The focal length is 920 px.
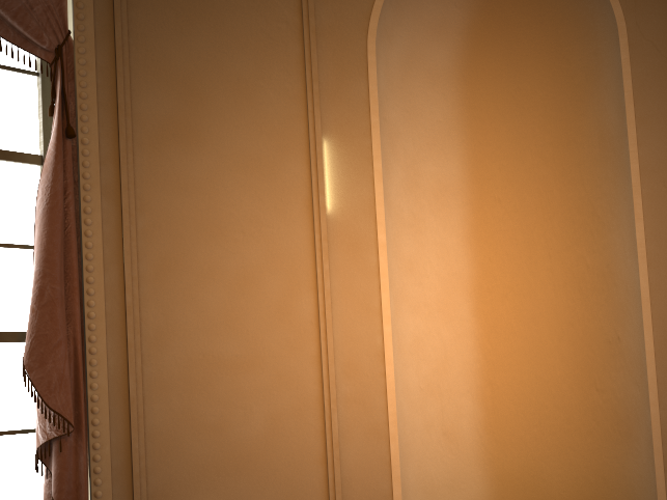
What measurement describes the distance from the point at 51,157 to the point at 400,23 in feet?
4.78

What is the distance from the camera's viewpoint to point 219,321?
3.20 metres

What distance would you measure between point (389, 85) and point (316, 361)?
3.76ft

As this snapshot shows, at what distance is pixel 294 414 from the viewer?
3.20 meters

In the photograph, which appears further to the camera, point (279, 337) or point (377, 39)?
point (377, 39)

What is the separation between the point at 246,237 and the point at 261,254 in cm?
8

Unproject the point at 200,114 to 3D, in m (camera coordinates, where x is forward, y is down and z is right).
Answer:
(3.31, -0.47, -0.46)

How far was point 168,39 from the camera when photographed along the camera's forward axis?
332 centimetres

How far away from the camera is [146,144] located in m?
3.24

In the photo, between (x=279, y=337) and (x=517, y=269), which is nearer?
(x=279, y=337)

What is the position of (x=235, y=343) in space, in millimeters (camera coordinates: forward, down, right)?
(3204, 326, -336)

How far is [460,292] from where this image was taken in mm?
3730

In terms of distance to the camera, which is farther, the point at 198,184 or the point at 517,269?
the point at 517,269

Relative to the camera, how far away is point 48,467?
299 centimetres

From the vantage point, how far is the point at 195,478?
3099 mm

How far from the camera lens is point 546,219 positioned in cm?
373

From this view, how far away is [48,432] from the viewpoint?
2938mm

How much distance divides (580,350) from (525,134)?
923 millimetres

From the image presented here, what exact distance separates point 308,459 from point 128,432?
0.62 m

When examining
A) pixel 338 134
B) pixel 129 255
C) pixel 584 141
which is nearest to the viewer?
pixel 129 255

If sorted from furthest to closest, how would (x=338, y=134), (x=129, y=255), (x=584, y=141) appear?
(x=584, y=141), (x=338, y=134), (x=129, y=255)

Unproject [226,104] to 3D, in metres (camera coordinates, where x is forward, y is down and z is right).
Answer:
(3.33, -0.51, -0.37)

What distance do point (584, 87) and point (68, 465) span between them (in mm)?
2370
